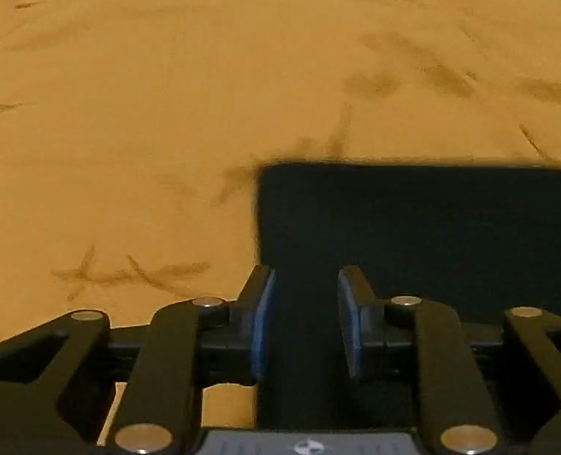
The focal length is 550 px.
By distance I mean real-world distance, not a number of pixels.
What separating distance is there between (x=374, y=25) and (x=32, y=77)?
0.229m

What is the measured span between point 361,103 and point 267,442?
0.878ft

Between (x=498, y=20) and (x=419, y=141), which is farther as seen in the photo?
(x=498, y=20)

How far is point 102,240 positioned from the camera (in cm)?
23.8

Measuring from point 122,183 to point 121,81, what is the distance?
0.079 metres

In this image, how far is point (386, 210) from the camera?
0.231 meters

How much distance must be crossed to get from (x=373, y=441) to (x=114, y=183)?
0.218 meters

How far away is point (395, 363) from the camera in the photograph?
0.103 meters

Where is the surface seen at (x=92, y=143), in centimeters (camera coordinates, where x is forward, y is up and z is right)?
(27.3, 4.1, -9.8)

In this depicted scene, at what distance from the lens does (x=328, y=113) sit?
0.989 ft

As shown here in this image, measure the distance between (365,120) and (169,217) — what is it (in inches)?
4.89

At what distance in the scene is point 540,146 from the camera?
29.9 cm

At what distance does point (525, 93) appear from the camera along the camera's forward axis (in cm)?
32.9

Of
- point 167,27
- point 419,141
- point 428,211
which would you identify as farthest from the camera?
point 167,27

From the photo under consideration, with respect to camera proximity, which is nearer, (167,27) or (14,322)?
(14,322)

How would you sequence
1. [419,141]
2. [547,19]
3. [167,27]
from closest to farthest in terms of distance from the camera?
[419,141] < [167,27] < [547,19]

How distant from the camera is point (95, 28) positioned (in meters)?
0.333

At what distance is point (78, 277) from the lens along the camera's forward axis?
0.225m

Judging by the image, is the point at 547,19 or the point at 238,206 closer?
the point at 238,206

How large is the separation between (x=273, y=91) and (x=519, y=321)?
24.1 cm

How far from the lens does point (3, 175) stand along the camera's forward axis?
10.07 inches

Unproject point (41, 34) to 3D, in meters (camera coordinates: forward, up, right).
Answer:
(0.327, 0.123, -0.161)

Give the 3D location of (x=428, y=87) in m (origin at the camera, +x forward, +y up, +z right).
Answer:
(0.324, 0.085, 0.091)
